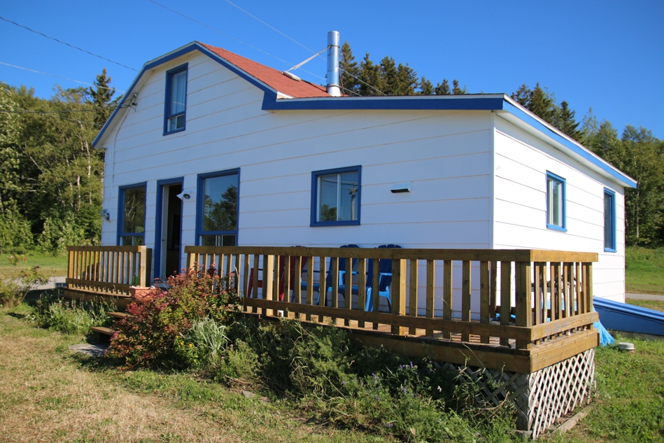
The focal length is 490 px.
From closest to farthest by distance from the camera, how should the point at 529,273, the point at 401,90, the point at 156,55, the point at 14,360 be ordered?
1. the point at 529,273
2. the point at 14,360
3. the point at 156,55
4. the point at 401,90

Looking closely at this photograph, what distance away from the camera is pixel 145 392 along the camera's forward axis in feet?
15.9

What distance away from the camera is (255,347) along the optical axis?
5359 millimetres

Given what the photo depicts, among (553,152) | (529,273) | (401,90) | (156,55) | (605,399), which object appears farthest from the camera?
(401,90)

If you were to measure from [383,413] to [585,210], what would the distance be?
7.25 m

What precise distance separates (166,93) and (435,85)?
27843 millimetres

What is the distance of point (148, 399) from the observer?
4632 mm

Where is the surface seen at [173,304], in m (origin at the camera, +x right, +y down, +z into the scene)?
(-1.84, 0.97, 5.66)

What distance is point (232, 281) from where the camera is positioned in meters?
6.28

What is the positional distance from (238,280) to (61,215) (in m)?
27.7

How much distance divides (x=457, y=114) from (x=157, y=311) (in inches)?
173

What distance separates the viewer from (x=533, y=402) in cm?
384

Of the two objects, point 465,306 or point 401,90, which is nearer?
point 465,306

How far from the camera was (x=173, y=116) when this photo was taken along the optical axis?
1036 cm

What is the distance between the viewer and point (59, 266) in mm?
21377

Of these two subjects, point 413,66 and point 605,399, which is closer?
point 605,399

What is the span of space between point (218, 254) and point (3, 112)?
28765 millimetres

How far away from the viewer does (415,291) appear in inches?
177

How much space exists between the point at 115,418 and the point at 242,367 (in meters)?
1.30

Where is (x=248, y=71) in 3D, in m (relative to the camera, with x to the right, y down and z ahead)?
(-1.52, -2.75, 8.90)

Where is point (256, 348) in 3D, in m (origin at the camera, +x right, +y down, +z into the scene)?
(-0.83, 1.40, 5.34)

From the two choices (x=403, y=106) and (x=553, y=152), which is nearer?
(x=403, y=106)

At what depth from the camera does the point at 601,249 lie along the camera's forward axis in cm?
1004
